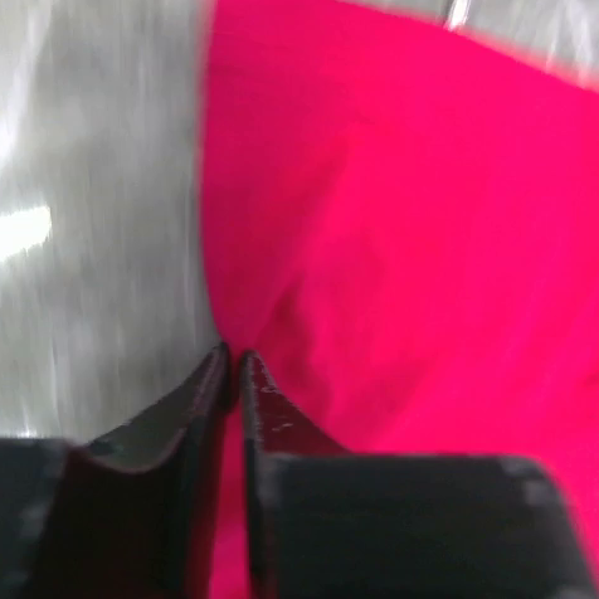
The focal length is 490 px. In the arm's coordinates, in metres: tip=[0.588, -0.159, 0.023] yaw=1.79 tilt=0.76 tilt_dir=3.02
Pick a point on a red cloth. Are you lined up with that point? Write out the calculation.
Red cloth: at (420, 201)
Going straight down, the gripper lands at: (231, 357)
Gap right in the picture ~ 0.061 m
Gap up in the picture ~ 0.048 m
Picture right, in the arm's axes = (cos(yaw), sin(yaw)) = (cos(1.79), sin(1.79)) = (-0.217, 0.976)
Picture up, in the arm's axes = (-sin(yaw), cos(yaw)) = (-0.976, -0.217)
Move = gap right * picture right + gap up * picture up = 0.061 * (-0.217, 0.976) + 0.048 * (-0.976, -0.217) = (-0.060, 0.049) m
New position = tip + move = (0.588, -0.159) + (-0.060, 0.049) = (0.528, -0.110) m
Length of the move = sqrt((-0.060)**2 + 0.049**2) = 0.077 m
Lined up (within 0.02 m)? 0.077 >= 0.02, so no
